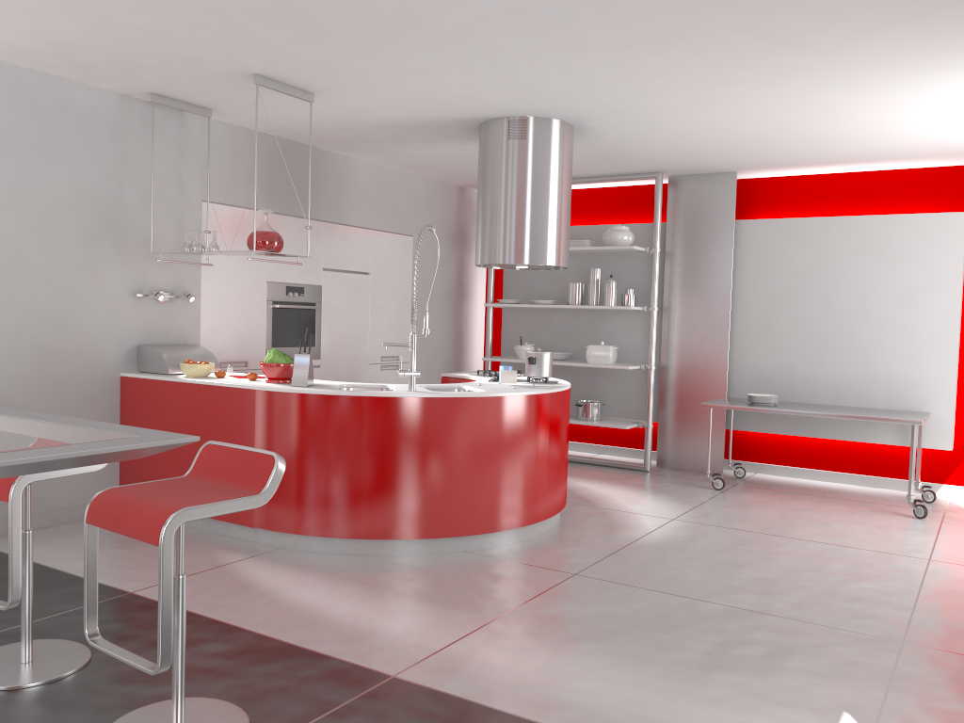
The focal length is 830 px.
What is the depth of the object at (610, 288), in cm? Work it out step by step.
Edges: (610, 275), (610, 306)
Real span ≈ 27.1 cm
Span in pixels = 306 - 275 = 31 px
Depth = focal length * real span / span in pixels = 830 * 27.1 / 31 = 725.6 cm
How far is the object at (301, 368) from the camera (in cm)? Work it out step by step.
Edges: (304, 353), (302, 386)
Real span ≈ 18.7 cm
Span in pixels = sqrt((304 - 302)^2 + (386 - 353)^2) = 33 px
Depth = focal length * real span / span in pixels = 830 * 18.7 / 33 = 470.3 cm
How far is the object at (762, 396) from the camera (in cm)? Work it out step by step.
Edges: (747, 396), (778, 397)
Real span ≈ 24.5 cm
Span in pixels = sqrt((778 - 747)^2 + (397 - 396)^2) = 31 px
Depth = focal length * real span / span in pixels = 830 * 24.5 / 31 = 656.0 cm
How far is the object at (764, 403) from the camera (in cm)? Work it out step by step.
Edges: (748, 404), (778, 401)
Real span ≈ 23.7 cm
Span in pixels = sqrt((778 - 748)^2 + (404 - 401)^2) = 30 px
Depth = focal length * real span / span in pixels = 830 * 23.7 / 30 = 655.7 cm
